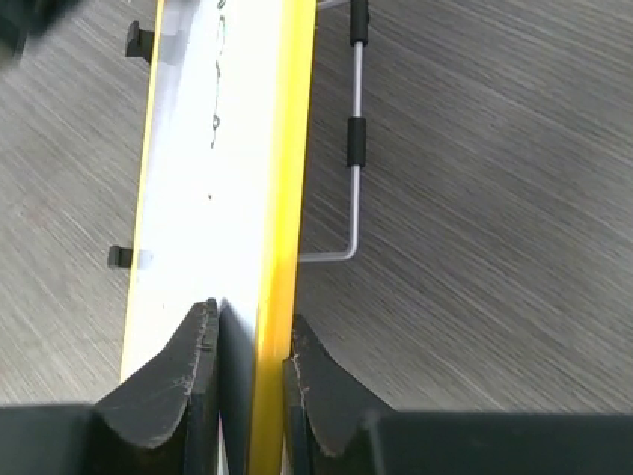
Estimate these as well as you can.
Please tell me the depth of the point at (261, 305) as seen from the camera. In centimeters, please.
Close to 11.1 centimeters.

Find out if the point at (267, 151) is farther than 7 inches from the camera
No

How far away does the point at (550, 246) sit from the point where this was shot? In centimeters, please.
I'd estimate 29.4 centimeters.

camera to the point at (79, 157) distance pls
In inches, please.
Somewhere near 17.1 inches.

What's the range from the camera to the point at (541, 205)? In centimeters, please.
29.9 centimeters from the camera.

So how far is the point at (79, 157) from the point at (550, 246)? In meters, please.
The distance is about 0.330 meters.

